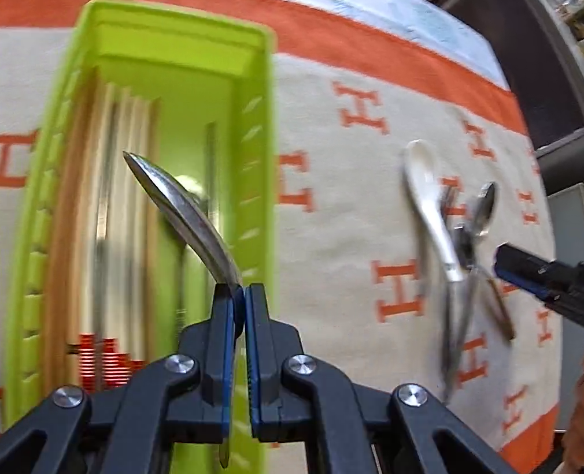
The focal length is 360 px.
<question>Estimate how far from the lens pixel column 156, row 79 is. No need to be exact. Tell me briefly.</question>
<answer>21 cm or so.</answer>
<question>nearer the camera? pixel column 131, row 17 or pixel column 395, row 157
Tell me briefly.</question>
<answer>It looks like pixel column 131, row 17 is nearer.</answer>
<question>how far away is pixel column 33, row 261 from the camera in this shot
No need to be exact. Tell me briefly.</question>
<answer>It's roughly 13 cm from the lens.</answer>
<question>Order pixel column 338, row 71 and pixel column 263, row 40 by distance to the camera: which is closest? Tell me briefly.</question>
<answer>I'd say pixel column 263, row 40.</answer>
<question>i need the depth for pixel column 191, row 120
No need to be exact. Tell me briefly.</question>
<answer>Maybe 21 cm.</answer>
